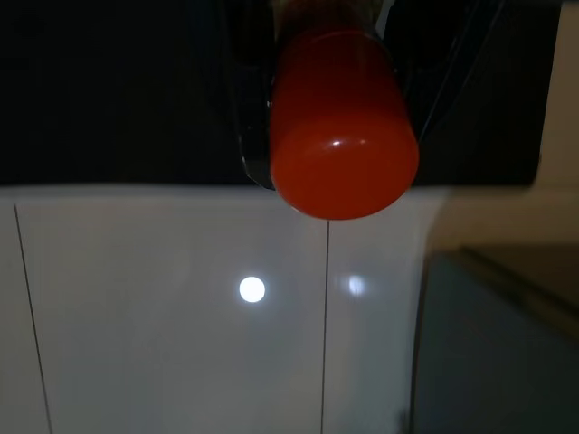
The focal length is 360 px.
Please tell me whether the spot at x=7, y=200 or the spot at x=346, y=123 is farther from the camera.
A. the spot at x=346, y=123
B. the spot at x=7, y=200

B.

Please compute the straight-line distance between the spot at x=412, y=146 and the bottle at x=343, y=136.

1.4 centimetres

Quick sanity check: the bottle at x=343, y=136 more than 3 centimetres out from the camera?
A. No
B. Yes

B.

